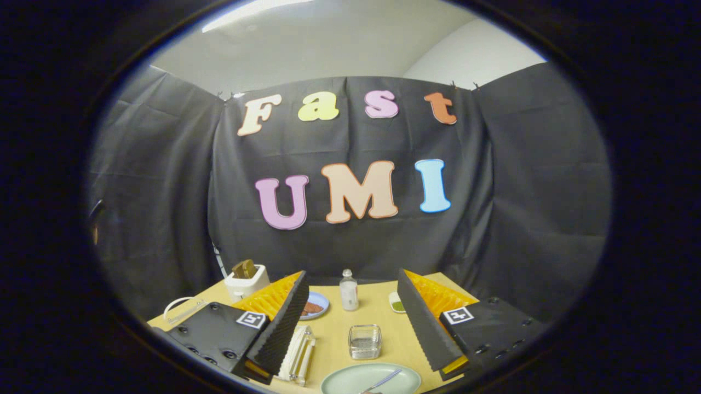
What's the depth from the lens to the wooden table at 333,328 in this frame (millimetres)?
roughly 454 mm
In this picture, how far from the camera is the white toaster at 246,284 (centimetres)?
roughly 47.5 cm
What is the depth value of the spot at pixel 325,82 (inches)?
roughly 36.2 in
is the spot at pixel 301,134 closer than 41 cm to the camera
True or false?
false
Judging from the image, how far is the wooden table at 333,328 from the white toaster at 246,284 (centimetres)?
roughly 34.0 cm
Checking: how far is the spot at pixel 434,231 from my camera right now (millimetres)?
roughly 879 mm
